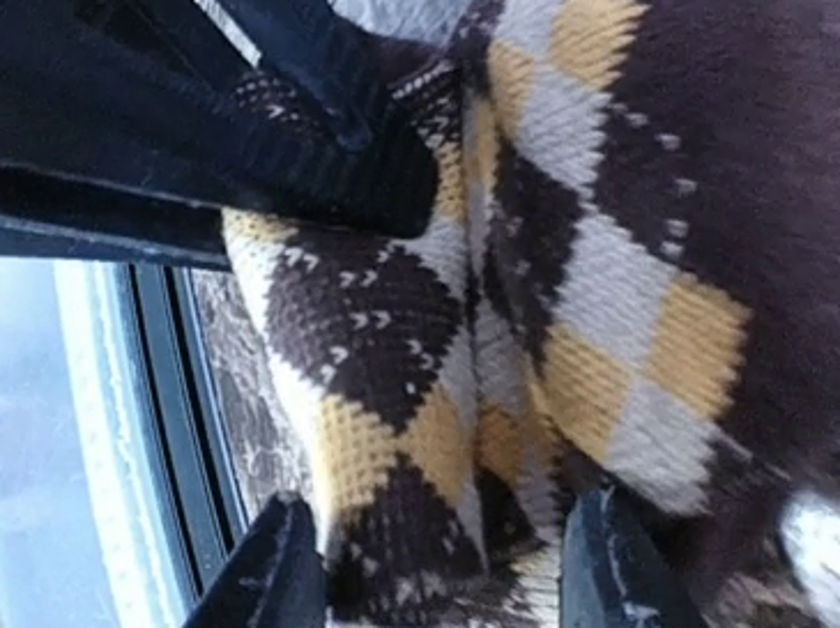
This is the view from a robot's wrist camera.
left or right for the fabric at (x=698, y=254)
Right
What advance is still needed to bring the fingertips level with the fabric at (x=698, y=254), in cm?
Approximately 2.0 cm
